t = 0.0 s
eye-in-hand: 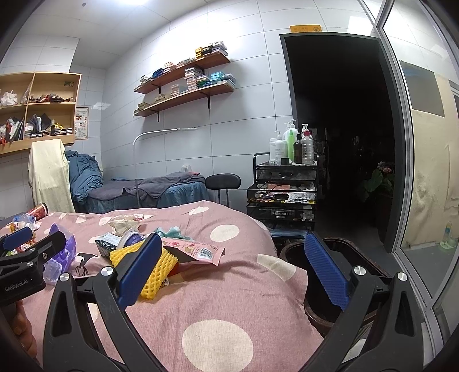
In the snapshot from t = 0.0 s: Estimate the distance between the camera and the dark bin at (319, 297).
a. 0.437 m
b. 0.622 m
a
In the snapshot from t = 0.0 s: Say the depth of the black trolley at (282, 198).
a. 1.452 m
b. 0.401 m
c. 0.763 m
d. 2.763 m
c
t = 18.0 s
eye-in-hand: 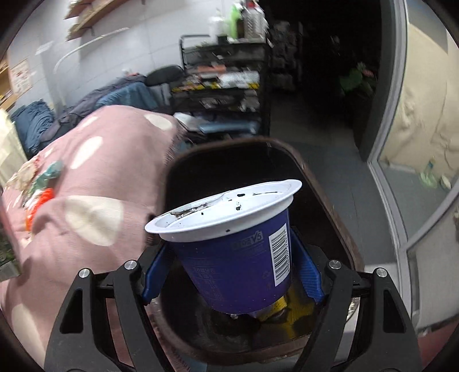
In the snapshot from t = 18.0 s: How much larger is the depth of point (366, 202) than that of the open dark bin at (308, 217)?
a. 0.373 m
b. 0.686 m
b
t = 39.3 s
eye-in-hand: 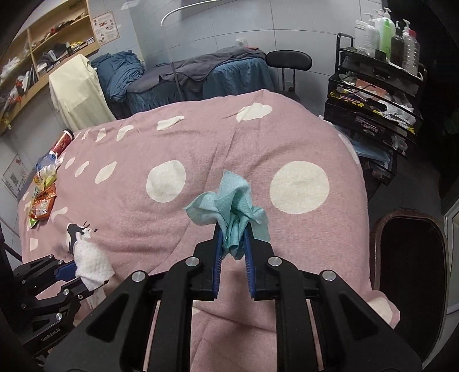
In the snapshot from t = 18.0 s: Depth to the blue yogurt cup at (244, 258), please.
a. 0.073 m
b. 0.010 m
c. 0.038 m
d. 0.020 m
a
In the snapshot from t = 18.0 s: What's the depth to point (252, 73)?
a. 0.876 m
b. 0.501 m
b
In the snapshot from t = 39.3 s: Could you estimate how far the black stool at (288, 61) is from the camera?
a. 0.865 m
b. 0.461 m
a
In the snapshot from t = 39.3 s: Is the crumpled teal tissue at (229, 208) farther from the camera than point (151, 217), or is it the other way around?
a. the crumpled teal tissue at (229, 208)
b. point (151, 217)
b
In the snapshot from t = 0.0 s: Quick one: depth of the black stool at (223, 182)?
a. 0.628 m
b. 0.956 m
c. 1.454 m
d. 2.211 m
c
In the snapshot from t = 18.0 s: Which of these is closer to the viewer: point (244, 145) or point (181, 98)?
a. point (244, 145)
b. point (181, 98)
a
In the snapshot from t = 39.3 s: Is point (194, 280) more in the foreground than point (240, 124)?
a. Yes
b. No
a
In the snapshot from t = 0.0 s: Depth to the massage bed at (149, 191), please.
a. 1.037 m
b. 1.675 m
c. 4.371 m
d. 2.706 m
a
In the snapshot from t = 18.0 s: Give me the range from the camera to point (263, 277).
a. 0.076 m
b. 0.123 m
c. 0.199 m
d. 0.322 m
a
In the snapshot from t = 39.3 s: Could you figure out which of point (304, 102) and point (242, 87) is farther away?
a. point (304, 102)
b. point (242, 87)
a
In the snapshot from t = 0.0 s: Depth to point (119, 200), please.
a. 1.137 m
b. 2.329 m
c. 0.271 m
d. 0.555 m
a
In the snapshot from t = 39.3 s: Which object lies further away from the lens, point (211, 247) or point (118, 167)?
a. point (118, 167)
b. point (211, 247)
a
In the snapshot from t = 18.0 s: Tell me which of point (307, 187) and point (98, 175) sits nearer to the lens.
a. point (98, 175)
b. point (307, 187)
a
